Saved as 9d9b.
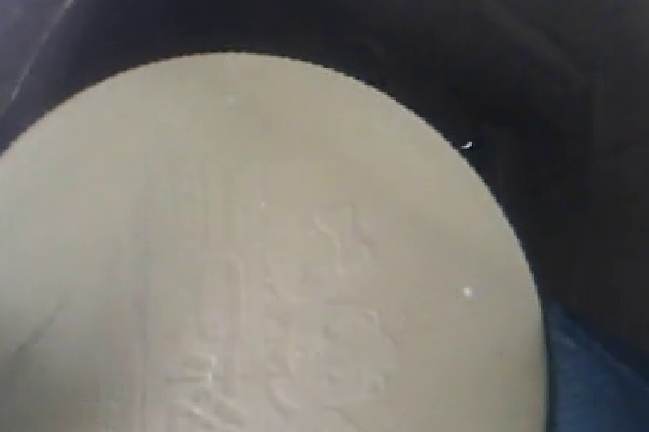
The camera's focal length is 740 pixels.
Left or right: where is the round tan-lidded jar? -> left
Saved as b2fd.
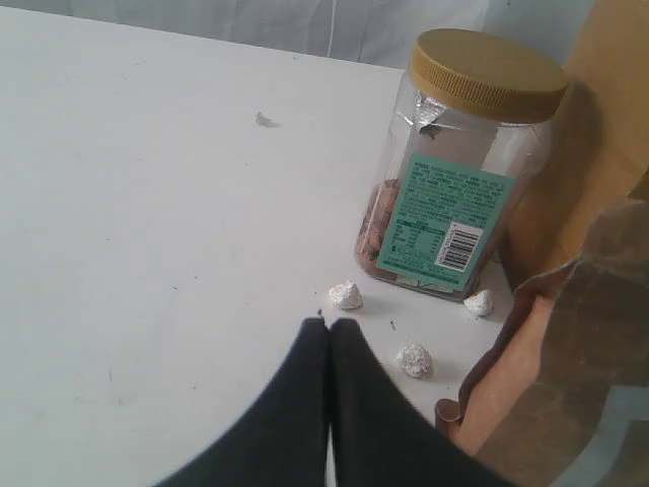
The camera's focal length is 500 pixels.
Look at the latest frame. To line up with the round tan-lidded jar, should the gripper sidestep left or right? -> right
